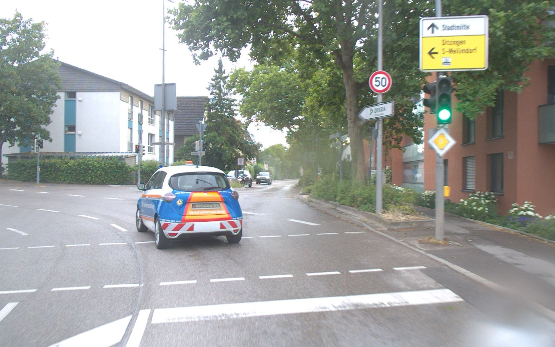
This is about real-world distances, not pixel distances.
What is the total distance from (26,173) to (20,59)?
27.0 feet

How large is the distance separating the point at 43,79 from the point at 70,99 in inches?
199

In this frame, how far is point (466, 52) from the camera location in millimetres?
9327

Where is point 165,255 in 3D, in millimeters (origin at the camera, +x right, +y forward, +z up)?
(-1996, 8578, -1385)

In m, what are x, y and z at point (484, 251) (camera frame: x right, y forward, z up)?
(3.57, 8.28, -1.28)

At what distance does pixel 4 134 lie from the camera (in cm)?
3830

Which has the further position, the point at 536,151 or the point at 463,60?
the point at 536,151

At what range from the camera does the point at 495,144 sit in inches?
749

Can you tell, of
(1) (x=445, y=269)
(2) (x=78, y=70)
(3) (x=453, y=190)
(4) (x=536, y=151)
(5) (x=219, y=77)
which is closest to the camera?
(1) (x=445, y=269)

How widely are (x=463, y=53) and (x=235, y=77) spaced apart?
39524mm

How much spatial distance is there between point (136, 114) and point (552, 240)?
137 ft

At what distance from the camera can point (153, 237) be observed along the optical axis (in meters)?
10.7

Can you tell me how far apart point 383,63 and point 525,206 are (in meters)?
6.22

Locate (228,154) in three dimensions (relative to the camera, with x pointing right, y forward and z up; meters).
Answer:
(-6.40, 62.25, 2.29)

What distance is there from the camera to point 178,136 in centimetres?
6607

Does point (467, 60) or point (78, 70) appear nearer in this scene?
point (467, 60)

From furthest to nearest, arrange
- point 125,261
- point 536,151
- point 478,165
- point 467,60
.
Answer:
point 478,165 → point 536,151 → point 467,60 → point 125,261

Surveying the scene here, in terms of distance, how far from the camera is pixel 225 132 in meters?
66.7

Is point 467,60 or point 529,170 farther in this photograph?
point 529,170

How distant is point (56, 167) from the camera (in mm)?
36027

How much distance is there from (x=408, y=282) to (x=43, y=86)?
37.9 m

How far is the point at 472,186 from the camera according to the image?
73.5 ft

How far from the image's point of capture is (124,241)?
10170 millimetres
